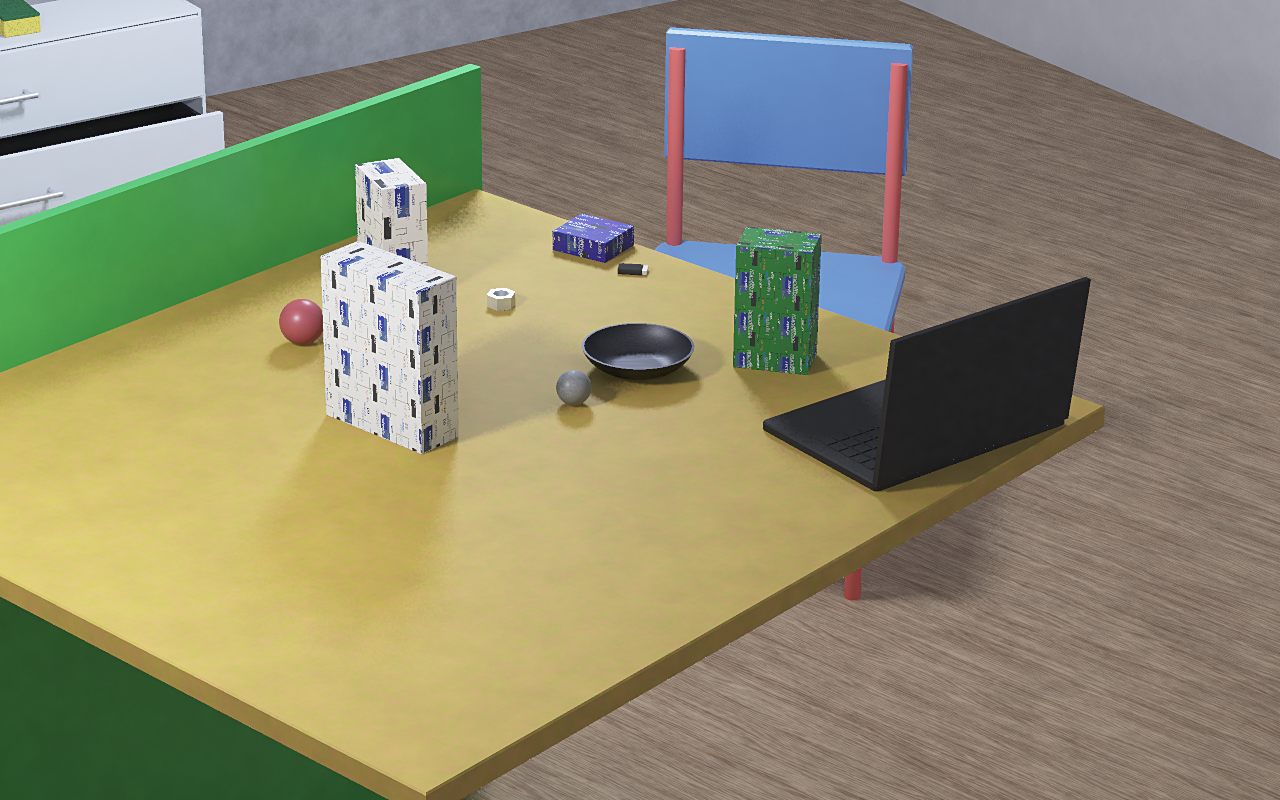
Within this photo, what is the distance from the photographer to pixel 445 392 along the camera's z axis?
11.548 feet

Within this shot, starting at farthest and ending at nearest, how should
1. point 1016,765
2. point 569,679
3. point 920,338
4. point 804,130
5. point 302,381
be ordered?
point 804,130, point 1016,765, point 302,381, point 920,338, point 569,679

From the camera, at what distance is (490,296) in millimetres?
3892

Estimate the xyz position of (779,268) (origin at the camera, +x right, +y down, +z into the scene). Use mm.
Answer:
(168, -158, 3676)

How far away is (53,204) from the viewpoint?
5.324 meters

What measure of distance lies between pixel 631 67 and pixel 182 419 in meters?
4.132

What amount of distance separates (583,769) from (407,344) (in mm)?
1368

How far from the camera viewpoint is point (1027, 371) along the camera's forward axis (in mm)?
3518

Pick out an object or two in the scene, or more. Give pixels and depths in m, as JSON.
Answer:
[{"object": "nut", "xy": [501, 299], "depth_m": 3.887}, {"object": "box", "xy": [390, 346], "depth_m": 3.494}]

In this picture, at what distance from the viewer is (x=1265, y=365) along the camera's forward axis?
6.044 metres

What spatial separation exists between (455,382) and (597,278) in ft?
1.668

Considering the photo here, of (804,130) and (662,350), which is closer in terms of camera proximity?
(662,350)

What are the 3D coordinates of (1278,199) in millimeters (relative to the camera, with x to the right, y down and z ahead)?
(1429, -449, 6851)

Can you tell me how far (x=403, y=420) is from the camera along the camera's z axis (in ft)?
11.554

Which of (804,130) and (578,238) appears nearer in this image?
(578,238)

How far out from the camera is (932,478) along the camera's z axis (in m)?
3.480

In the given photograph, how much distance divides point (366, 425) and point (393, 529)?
24.8 cm

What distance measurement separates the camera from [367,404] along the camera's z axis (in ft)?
11.664
